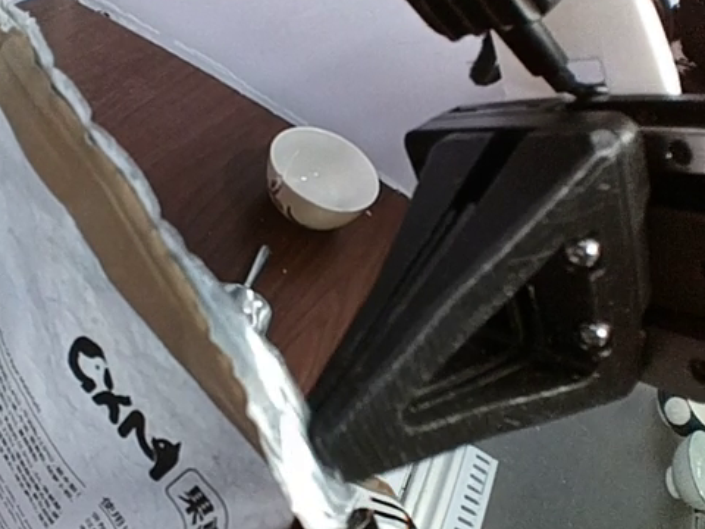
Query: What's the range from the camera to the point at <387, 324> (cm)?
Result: About 9.1 cm
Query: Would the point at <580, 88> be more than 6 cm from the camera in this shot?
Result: Yes
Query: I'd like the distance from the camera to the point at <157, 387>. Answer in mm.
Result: About 103 mm
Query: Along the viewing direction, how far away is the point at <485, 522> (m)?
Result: About 0.398 m
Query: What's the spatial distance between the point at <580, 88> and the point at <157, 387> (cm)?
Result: About 12.0 cm
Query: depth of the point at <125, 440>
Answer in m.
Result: About 0.109 m
